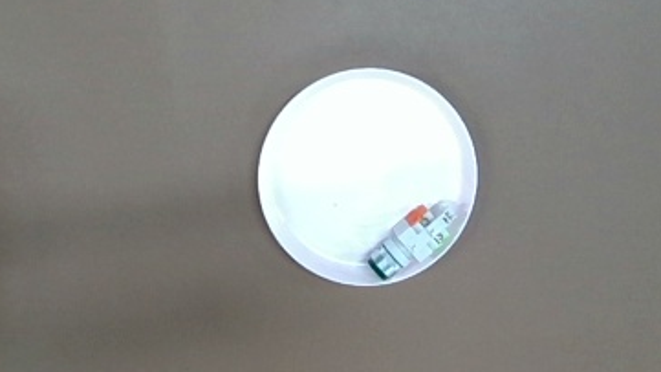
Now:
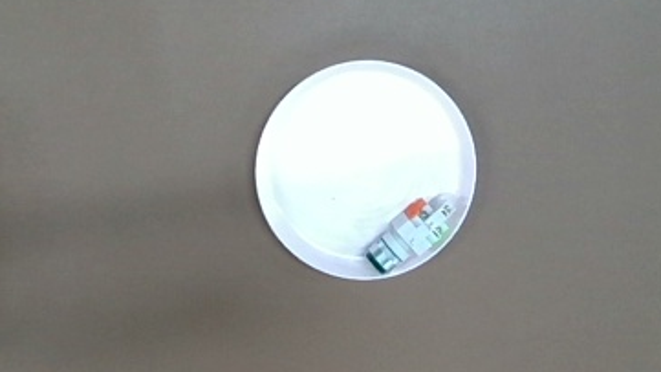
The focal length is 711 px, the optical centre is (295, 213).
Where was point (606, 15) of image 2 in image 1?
[606, 24]
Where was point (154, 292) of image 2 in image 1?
[157, 297]
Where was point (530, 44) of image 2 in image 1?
[530, 53]
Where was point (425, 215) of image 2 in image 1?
[426, 222]
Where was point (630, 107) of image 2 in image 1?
[630, 115]
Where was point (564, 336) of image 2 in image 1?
[565, 342]
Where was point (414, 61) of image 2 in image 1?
[416, 69]
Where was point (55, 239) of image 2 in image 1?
[59, 244]
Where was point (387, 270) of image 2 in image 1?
[388, 276]
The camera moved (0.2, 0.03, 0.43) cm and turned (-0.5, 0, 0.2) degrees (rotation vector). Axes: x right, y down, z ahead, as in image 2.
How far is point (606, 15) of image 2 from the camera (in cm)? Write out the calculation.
Same point in image 1: (606, 24)
Lens distortion: small
With the camera's turn undone = (606, 24) rotated by (0.5, 0, -0.2) degrees = (606, 16)
Shift in y = 16 - 15 = 1 px, too small to triangulate
Estimated depth ≈ 58.4 cm
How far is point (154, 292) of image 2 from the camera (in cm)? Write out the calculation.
Same point in image 1: (157, 297)
Lens distortion: small
With the camera's turn undone = (157, 297) rotated by (0.5, 0, -0.2) degrees = (157, 291)
Shift in x = 157 - 154 = 3 px, too small to triangulate
Estimated depth ≈ 63.2 cm
